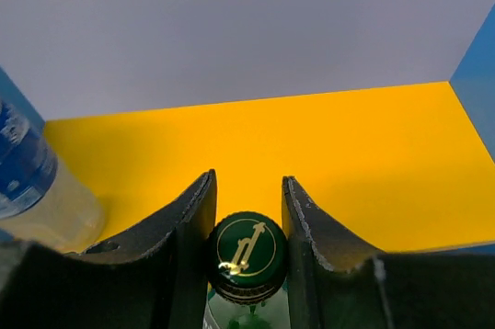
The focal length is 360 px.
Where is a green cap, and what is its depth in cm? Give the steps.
Position in the image: (247, 243)
Edges: (247, 211), (247, 303)
Size in the image = 303 - 211 = 92 px
True size ≈ 2.7 cm
Depth = focal length * true size / size in the image = 360 * 2.7 / 92 = 10.6 cm
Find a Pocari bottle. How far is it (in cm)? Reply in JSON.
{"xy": [26, 193], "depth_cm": 23.9}
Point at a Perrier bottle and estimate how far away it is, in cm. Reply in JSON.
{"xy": [247, 311], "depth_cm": 11.9}
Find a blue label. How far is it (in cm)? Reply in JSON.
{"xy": [14, 160], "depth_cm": 22.4}
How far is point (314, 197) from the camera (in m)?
0.356
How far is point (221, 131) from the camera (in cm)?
39.9
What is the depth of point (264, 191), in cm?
35.9
